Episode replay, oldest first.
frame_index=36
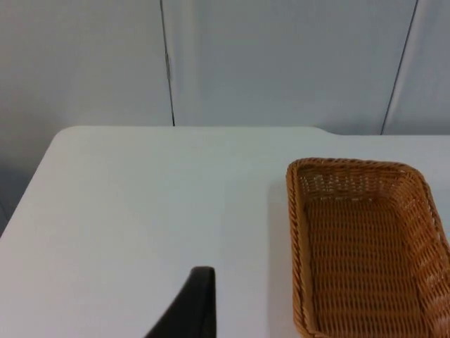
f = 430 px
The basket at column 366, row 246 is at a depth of fifty-eight centimetres.
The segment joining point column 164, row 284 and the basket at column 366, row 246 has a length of twenty-seven centimetres.
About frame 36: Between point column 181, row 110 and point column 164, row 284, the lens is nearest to point column 164, row 284.
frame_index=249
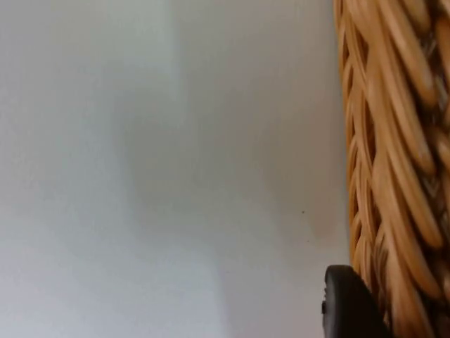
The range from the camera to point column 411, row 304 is eight centimetres.
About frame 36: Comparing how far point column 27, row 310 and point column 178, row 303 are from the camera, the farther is point column 27, row 310.
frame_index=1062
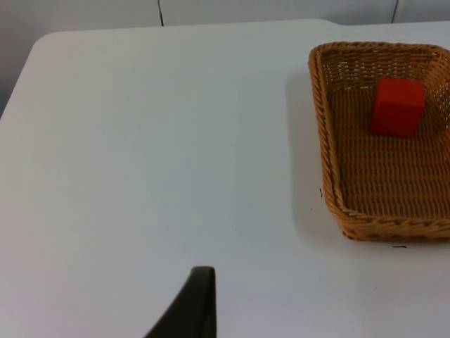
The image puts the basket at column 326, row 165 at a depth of forty-four centimetres.
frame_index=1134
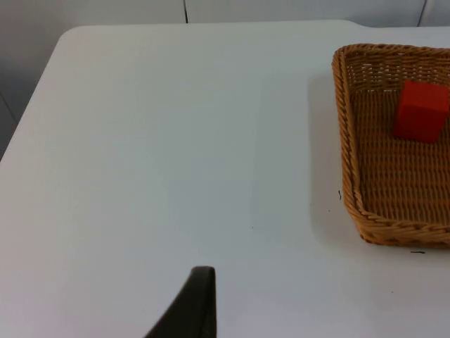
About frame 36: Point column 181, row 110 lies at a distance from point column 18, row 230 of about thirty-four centimetres.
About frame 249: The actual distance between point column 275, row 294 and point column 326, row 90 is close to seven centimetres.
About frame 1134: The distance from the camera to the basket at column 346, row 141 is forty-seven centimetres.
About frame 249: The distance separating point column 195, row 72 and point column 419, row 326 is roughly nine centimetres.
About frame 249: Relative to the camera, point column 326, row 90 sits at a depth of fourteen centimetres.
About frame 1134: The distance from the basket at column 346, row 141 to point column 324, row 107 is fourteen centimetres.
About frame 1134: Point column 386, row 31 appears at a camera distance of seventy-one centimetres.
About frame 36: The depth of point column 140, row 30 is sixty-eight centimetres.
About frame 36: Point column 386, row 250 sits fifty-eight centimetres from the camera.
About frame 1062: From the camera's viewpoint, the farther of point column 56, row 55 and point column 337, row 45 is point column 56, row 55.
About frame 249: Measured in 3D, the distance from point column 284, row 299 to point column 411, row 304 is seven centimetres.
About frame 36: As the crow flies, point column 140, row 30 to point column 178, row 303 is sixty-three centimetres.
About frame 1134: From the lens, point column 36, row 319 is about forty-two centimetres away.
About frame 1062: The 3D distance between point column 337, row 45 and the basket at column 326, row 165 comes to twenty-one centimetres.
